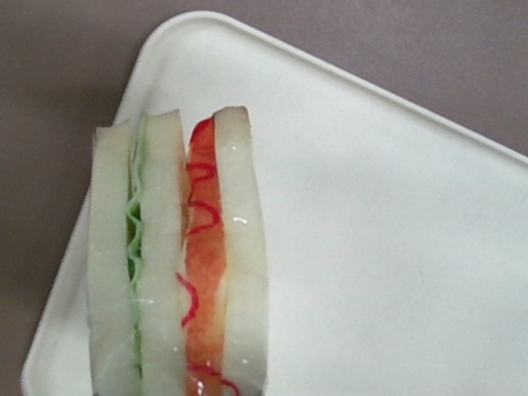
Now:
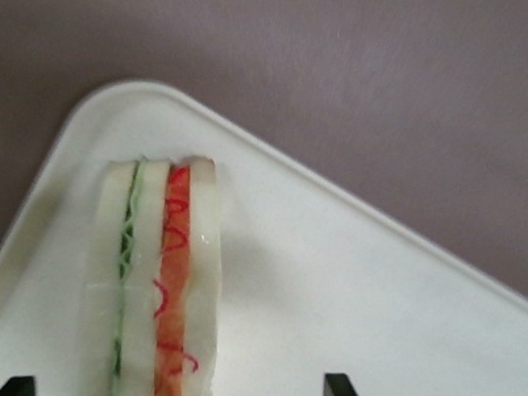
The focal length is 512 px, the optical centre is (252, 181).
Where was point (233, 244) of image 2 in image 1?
[286, 144]
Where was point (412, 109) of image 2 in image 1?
[428, 8]
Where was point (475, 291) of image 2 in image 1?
[504, 166]
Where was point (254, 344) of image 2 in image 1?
[313, 231]
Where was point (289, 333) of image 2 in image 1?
[342, 219]
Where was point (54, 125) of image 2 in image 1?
[128, 60]
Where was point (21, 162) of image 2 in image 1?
[105, 94]
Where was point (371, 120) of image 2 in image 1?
[393, 22]
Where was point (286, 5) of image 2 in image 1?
out of view
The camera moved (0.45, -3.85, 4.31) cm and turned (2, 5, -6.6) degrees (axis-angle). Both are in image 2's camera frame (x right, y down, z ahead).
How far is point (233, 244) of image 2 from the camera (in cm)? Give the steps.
Match in image 1: (286, 144)
Lens distortion: small
Corrected for the turn = (286, 144) rotated by (-2, -5, 6.6) degrees = (244, 164)
Disparity in y = 164 − 244 = -80 px
Pixels from centre = 164 − 181 = -17 px
Depth = (focal length × move down − pixels from centre × move ahead) / disparity = (512 × (-3.85) − (-17) × 4.31) / (-80) = (-1971.2 − (-73.27)) / (-80) = -1897.93 / (-80) = 23.7 cm
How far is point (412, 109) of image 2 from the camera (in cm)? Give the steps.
Match in image 1: (428, 8)
Lens distortion: small
Corrected for the turn = (428, 8) rotated by (-2, -5, 6.6) degrees = (395, 50)
Disparity in y = 50 − 109 = -59 px
Pixels from centre = 50 − 181 = -131 px
Depth = (focal length × move down − pixels from centre × move ahead) / disparity = (512 × (-3.85) − (-131) × 4.31) / (-59) = (-1971.2 − (-564.61)) / (-59) = -1406.59 / (-59) = 23.8 cm
